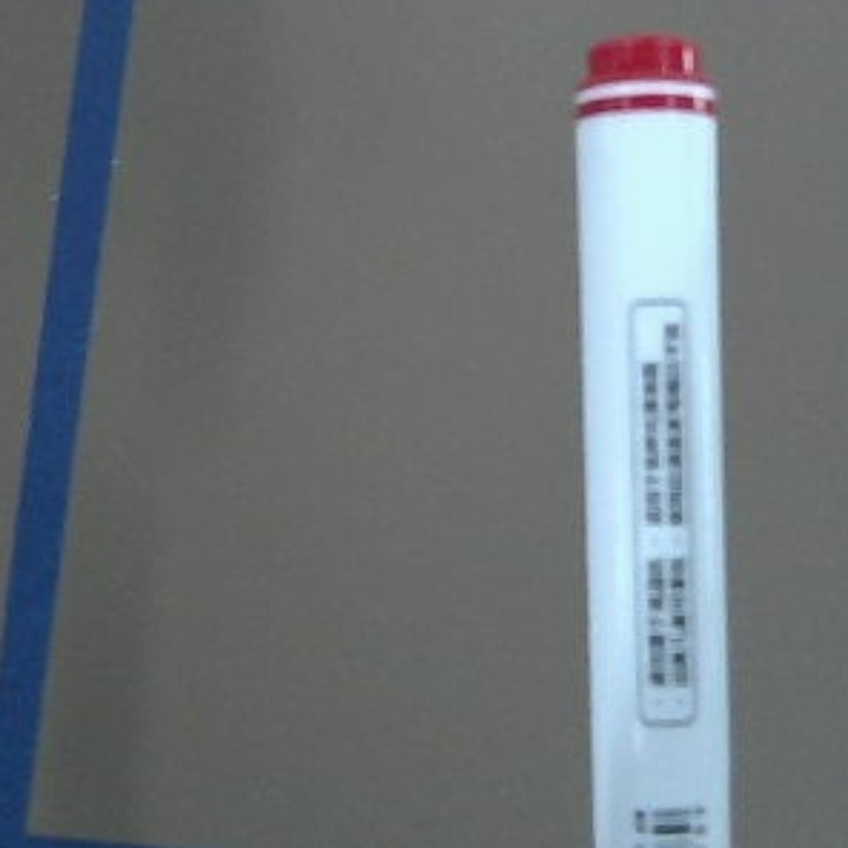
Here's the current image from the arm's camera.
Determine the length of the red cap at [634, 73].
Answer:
0.012 metres.
